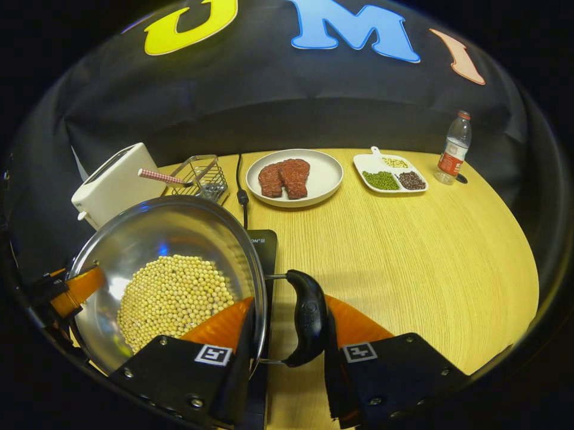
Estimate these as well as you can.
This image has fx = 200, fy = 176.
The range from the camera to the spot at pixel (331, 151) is 0.495 metres.
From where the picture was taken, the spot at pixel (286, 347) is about 0.179 metres away.
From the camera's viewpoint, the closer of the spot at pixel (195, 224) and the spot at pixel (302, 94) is the spot at pixel (195, 224).
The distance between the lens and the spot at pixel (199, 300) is 0.165 metres.
